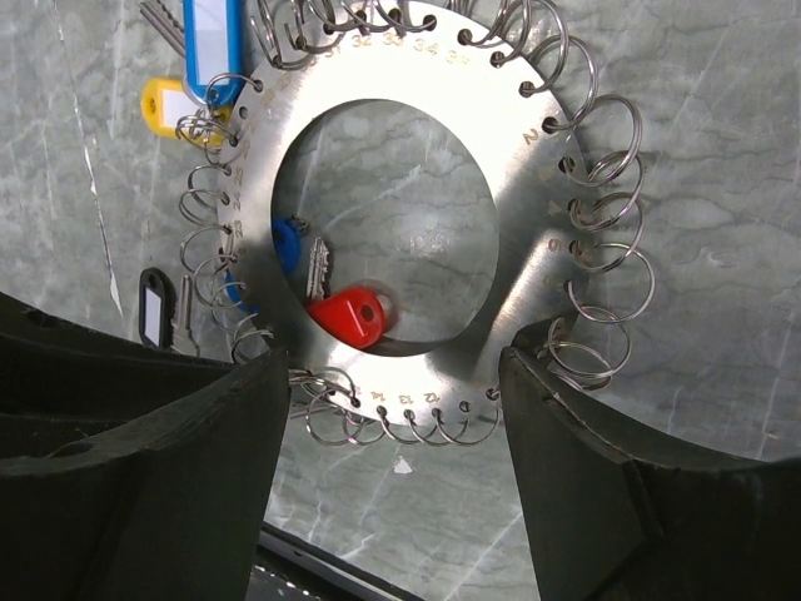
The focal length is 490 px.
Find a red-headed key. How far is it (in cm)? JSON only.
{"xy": [352, 316], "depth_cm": 17.9}
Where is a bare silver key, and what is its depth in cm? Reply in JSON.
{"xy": [318, 262], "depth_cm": 18.7}
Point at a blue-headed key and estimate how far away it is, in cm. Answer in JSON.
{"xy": [213, 21], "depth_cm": 16.7}
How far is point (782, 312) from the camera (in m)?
0.124
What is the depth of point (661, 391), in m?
0.145
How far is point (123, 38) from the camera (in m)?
0.197
